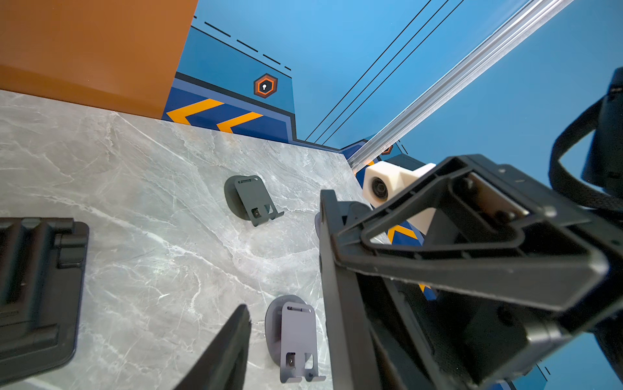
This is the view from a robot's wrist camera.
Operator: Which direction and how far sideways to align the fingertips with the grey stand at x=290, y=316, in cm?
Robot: left: 1.8
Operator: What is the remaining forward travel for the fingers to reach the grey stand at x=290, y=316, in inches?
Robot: 5.0
